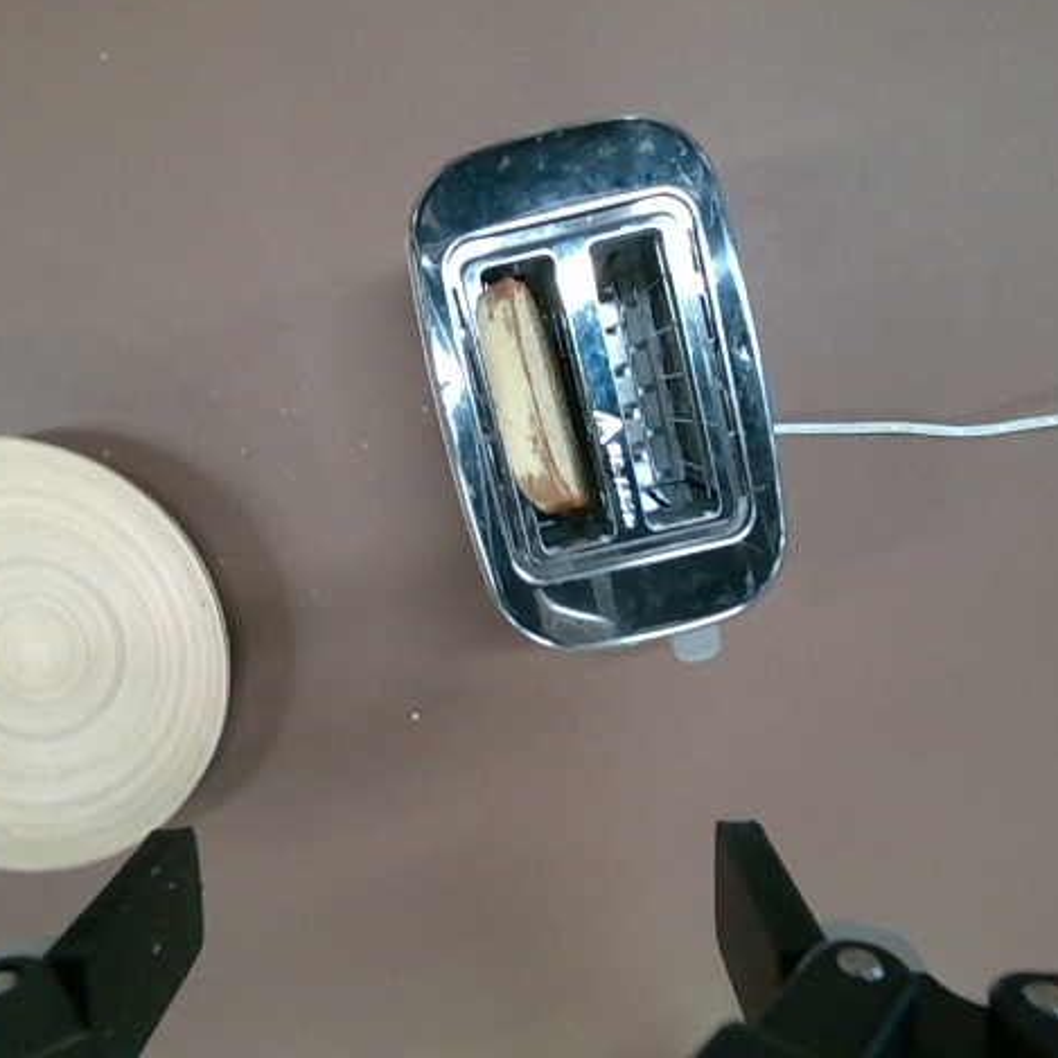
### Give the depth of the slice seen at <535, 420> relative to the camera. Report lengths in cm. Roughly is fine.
The depth is 38 centimetres.

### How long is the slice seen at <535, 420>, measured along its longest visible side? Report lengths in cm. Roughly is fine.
It comes to about 11 centimetres.

